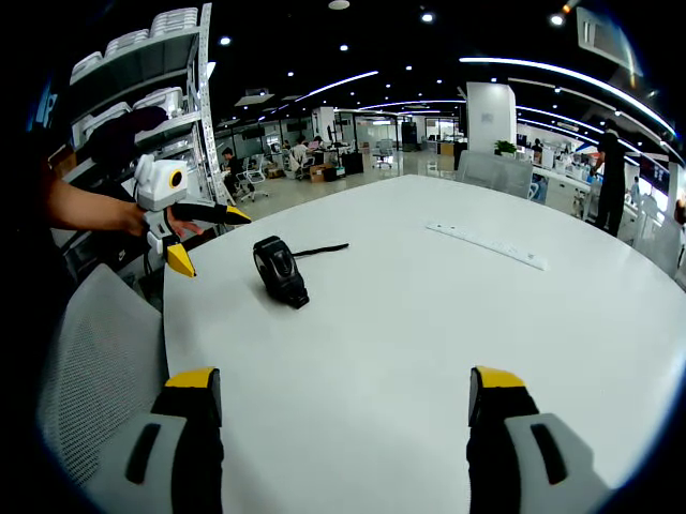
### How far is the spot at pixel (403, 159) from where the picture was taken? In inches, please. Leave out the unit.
198.1

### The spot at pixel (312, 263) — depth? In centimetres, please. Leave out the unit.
41.7

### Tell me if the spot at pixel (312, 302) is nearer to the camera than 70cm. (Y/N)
Y

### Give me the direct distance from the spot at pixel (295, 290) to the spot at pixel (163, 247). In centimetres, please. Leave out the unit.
19.4

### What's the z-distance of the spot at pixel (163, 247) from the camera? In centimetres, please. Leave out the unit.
21.5

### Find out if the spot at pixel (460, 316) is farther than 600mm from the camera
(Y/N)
N

